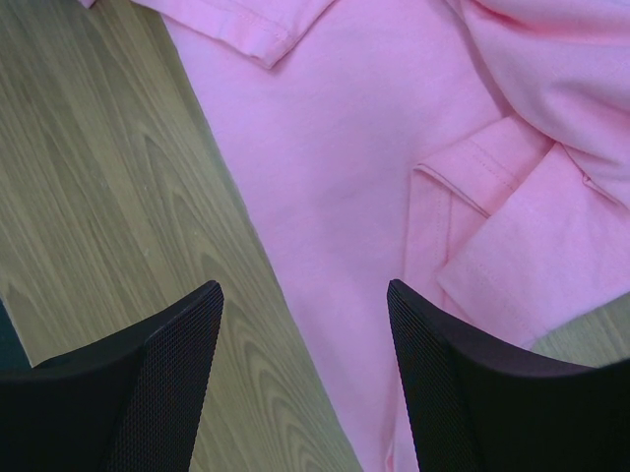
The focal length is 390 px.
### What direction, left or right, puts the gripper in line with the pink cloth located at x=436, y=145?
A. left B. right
B

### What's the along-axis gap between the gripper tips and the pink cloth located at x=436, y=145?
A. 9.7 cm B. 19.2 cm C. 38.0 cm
A

